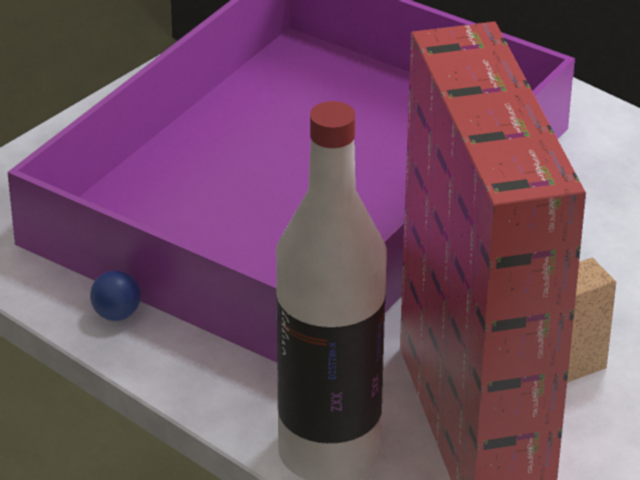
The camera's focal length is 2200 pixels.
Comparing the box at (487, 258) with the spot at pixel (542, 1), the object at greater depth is the spot at pixel (542, 1).
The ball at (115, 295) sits 1.71 meters from the camera.
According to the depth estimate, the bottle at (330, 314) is 1.50 meters from the camera.
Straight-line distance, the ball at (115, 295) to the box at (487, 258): 0.40 meters.
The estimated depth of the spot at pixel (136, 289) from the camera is 1.72 meters.
